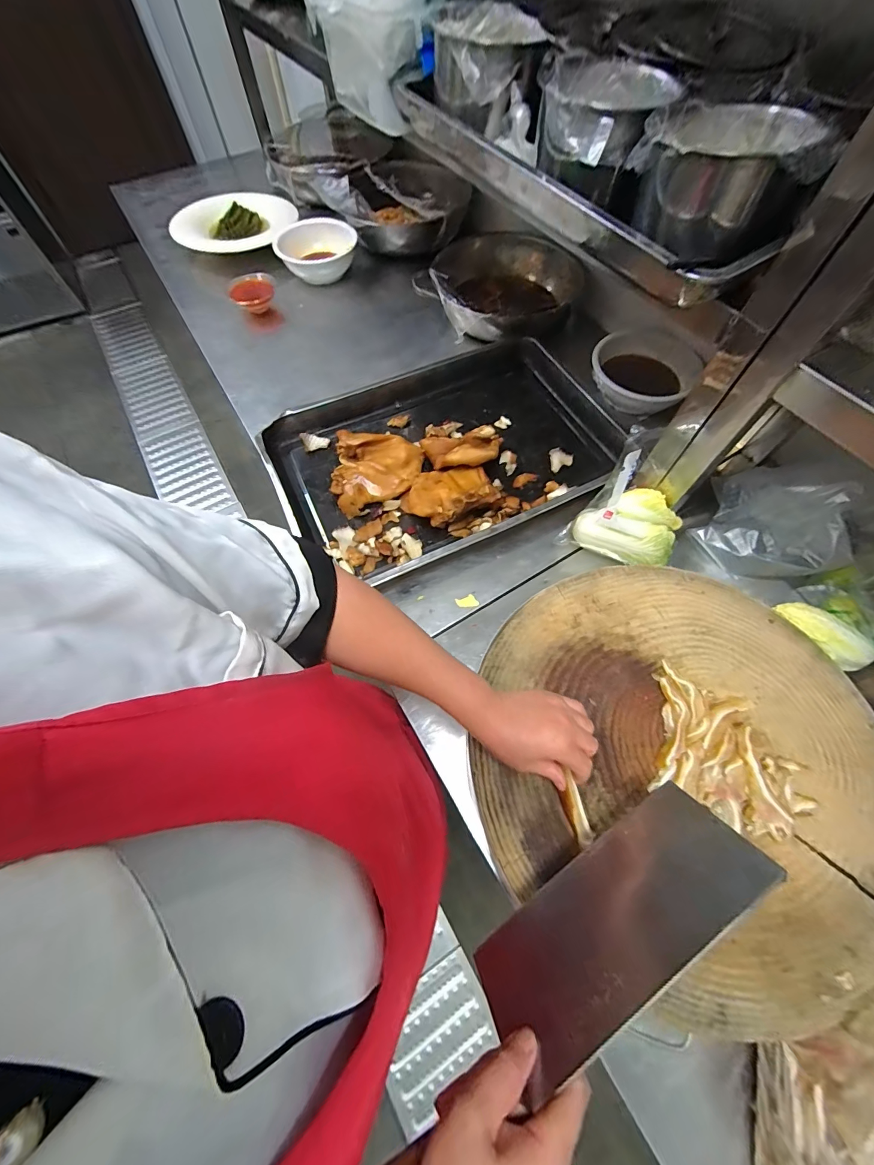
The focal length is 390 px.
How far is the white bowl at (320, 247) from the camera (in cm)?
101.9
